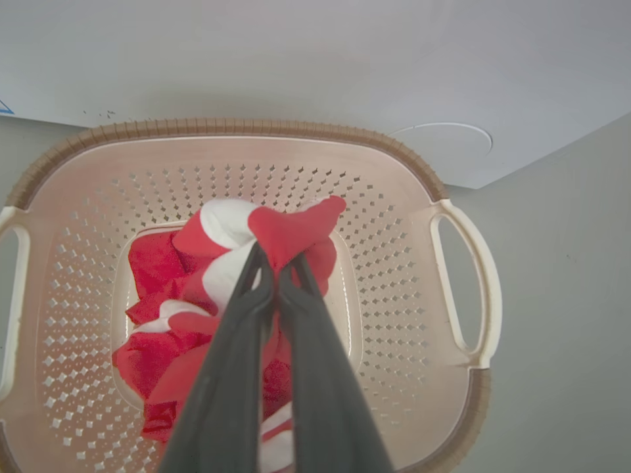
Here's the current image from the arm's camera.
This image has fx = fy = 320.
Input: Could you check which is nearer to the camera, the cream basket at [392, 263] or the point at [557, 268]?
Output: cream basket at [392, 263]
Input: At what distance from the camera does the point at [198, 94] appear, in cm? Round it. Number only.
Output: 26
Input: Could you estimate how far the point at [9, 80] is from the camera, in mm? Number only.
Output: 246
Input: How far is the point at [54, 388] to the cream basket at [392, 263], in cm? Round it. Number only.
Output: 28
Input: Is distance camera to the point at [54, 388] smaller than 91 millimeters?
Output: no
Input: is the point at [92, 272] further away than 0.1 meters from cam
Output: yes
